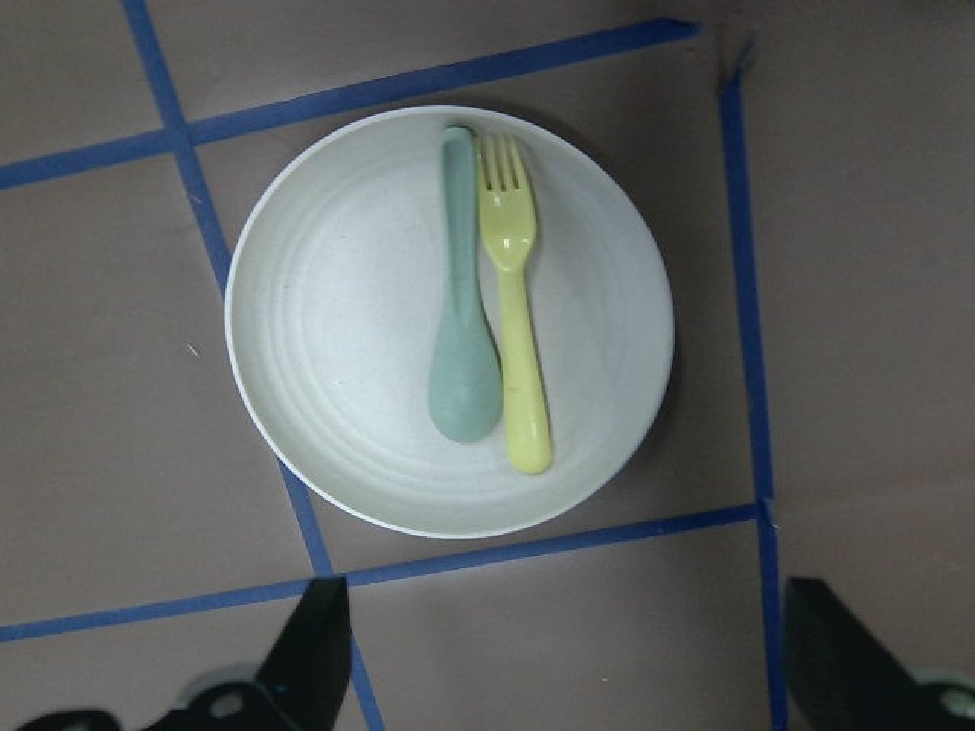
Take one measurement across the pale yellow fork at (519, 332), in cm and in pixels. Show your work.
Actual span ~ 15.9 cm
Opposite edges: (498, 136), (535, 472)
Span in pixels = sqrt((535 - 498)**2 + (472 - 136)**2) = 338 px
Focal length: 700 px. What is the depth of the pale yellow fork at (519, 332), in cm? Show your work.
Distance from the camera = focal length * actual span / span in pixels = 700 * 15.9 / 338 = 32.9 cm
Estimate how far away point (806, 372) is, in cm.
34.0
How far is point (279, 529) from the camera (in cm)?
36.5
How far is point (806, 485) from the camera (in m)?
0.36
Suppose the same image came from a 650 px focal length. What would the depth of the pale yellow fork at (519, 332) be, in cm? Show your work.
Distance from the camera = focal length * actual span / span in pixels = 650 * 15.9 / 338 = 30.6 cm
